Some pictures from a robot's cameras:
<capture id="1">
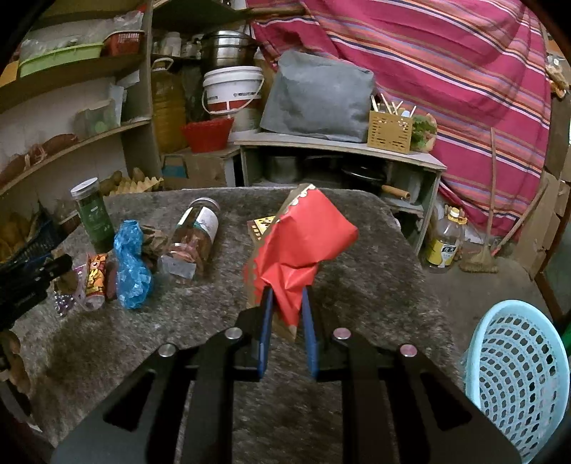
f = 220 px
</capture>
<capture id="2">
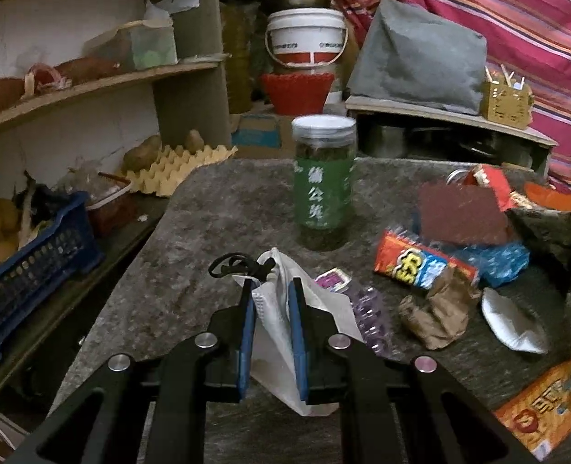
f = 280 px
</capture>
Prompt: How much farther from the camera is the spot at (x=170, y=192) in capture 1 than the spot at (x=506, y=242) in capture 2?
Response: 10.5 in

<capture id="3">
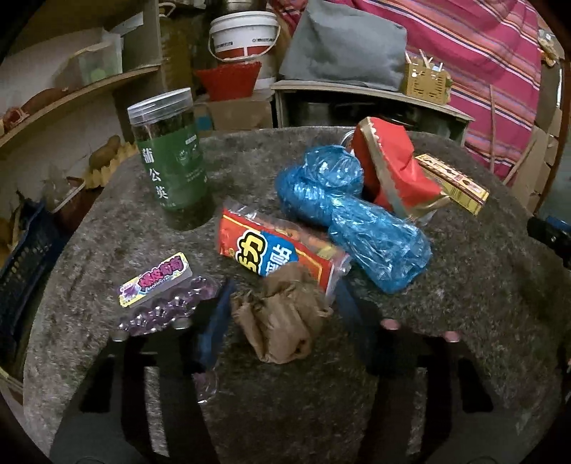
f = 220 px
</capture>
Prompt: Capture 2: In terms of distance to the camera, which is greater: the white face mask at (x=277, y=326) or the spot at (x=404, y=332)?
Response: the spot at (x=404, y=332)

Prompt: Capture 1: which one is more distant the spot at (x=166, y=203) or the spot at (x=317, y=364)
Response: the spot at (x=166, y=203)

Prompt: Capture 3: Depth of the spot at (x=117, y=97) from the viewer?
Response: roughly 20.9 in

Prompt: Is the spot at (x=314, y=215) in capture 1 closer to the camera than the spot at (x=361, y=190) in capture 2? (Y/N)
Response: Y

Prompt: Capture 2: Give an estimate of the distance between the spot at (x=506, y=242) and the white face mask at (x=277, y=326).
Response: roughly 8.5 in

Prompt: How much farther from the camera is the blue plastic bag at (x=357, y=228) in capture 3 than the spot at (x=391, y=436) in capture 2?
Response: 4.1 in

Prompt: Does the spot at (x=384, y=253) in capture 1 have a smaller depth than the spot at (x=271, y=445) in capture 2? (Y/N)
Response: N

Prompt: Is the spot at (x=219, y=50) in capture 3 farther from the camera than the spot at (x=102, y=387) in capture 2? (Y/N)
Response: Y

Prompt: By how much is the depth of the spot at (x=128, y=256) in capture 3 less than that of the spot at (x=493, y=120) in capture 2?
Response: 19.4 in

